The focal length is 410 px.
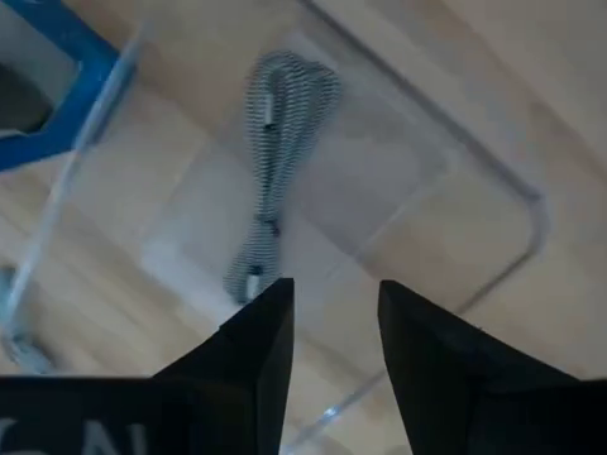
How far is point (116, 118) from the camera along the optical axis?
26.2cm

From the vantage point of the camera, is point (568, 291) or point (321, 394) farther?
point (321, 394)

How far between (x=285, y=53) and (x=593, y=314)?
246 millimetres

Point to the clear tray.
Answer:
(506, 240)

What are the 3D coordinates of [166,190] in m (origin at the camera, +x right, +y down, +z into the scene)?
(-0.092, -0.025, 0.274)

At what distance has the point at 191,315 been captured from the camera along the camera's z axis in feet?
1.010

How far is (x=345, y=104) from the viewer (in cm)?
23.5

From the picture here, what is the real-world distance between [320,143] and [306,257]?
0.076 metres

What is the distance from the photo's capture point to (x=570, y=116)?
217 mm

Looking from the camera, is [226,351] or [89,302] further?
[89,302]

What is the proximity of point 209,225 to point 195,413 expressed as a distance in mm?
249

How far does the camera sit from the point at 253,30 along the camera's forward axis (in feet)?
0.752

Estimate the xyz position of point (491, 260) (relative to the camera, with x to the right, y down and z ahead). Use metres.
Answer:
(0.117, 0.021, 0.252)

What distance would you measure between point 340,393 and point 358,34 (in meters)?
0.247

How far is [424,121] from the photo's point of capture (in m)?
0.231

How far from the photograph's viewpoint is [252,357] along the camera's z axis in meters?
0.065

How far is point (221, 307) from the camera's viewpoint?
30.0 cm

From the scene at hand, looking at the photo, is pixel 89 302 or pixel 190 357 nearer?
pixel 190 357
